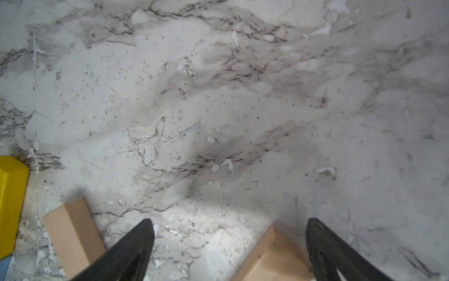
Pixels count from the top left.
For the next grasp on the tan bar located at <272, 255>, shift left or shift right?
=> Right
